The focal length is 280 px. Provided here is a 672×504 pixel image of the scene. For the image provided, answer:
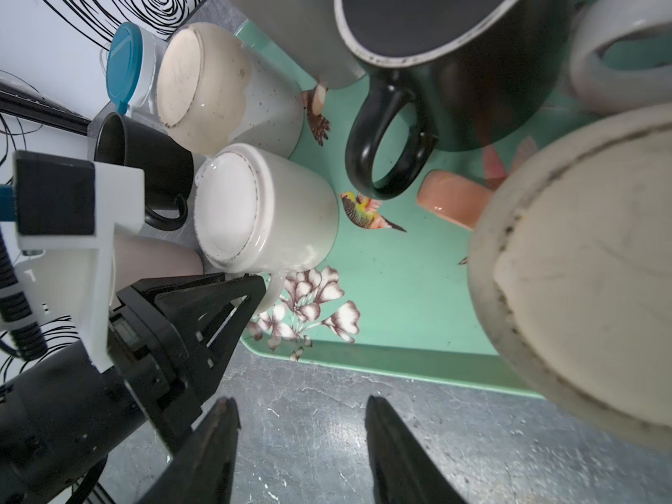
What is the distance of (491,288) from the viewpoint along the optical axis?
0.300 feet

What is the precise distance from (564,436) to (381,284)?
0.389 feet

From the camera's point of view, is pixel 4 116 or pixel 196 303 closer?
pixel 196 303

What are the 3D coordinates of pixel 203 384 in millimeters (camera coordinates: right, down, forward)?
(-80, 73, 159)

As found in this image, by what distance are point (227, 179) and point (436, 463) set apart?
22.1 centimetres

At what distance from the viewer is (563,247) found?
0.272ft

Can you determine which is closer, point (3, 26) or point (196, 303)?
point (196, 303)

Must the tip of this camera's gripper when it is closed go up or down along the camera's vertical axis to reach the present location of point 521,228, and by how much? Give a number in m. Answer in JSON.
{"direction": "up", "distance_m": 0.056}

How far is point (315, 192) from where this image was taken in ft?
0.668

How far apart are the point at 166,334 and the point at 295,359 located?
0.121m

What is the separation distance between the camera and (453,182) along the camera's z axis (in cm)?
13.3

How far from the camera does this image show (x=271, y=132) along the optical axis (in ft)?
0.737

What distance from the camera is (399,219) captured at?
0.203m

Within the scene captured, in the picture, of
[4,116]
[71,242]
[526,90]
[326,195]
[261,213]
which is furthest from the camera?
[4,116]

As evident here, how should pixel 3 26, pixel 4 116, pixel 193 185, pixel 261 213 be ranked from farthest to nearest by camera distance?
pixel 4 116
pixel 3 26
pixel 193 185
pixel 261 213

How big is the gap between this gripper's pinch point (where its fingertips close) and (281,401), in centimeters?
19.1

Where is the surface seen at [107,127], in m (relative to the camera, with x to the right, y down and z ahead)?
(-0.236, -0.121, 0.262)

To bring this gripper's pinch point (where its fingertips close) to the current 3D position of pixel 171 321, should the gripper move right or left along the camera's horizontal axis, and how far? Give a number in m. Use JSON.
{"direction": "left", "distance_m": 0.073}

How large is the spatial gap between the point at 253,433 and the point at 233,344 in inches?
5.85

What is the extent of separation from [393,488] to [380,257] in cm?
14.7

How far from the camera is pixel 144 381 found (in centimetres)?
11.4

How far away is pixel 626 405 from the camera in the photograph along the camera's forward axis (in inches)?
3.02

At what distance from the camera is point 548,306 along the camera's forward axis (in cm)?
8.4

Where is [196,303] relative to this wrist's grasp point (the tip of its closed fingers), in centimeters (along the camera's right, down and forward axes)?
(-6.8, -2.2, 6.0)

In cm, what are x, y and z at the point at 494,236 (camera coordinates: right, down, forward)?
(4.7, -0.4, 9.2)

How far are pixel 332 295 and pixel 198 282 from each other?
0.338 ft

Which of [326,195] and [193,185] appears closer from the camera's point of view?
[326,195]
